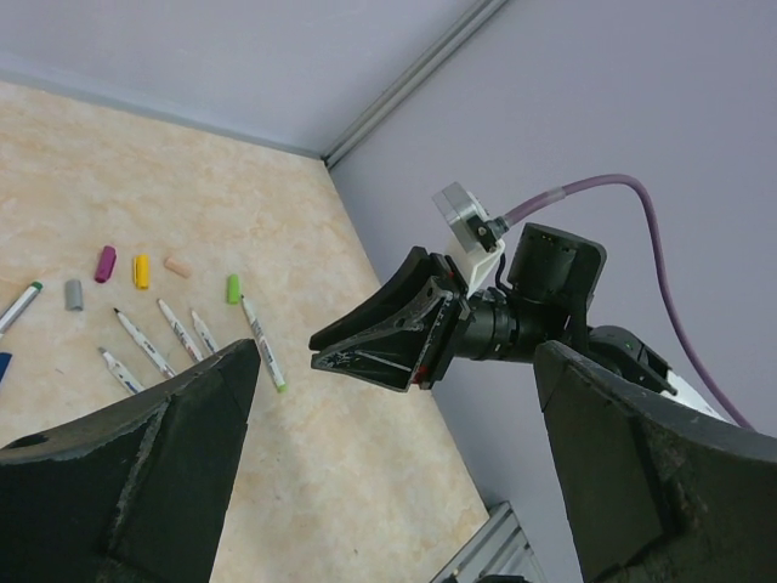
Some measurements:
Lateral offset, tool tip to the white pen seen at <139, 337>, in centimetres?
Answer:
left 26.0
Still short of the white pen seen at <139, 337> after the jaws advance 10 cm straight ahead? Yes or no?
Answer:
Yes
